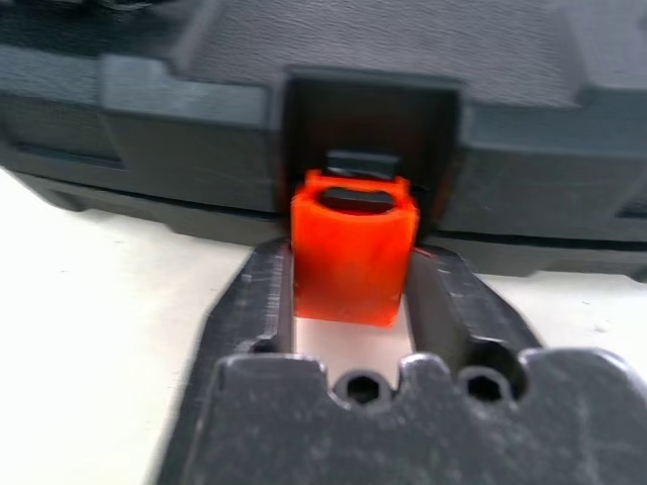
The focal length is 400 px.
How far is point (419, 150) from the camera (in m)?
0.087
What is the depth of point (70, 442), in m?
0.101
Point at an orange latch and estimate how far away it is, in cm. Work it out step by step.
Position in the image: (354, 224)
Edges: (292, 244), (409, 253)
Apparent size = √((409 − 292)² + (253 − 244)²) = 117 px
Actual size ≈ 2.7 cm
Depth = focal length × actual size / apparent size = 400 × 2.7 / 117 = 9.2 cm
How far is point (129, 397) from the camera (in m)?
0.107
